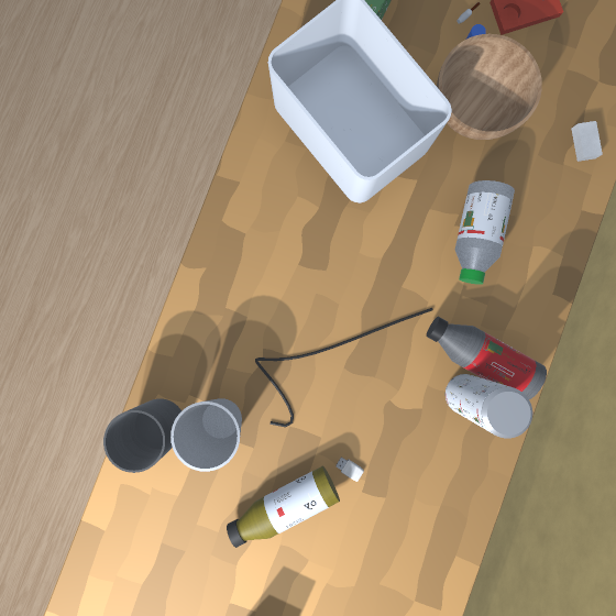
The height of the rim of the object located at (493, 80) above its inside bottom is 0.055 m.
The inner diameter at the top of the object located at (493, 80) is 0.119 m.
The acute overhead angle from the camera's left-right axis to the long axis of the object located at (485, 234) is 77°.
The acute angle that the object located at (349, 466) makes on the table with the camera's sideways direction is 33°.
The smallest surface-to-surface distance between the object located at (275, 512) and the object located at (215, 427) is 0.079 m.
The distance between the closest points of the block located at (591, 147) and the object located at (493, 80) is 0.079 m.
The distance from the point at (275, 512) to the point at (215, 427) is 0.131 m.
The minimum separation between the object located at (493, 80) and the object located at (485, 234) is 0.054 m.
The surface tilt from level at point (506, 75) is 57°.
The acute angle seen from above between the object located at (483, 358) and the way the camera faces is 59°.
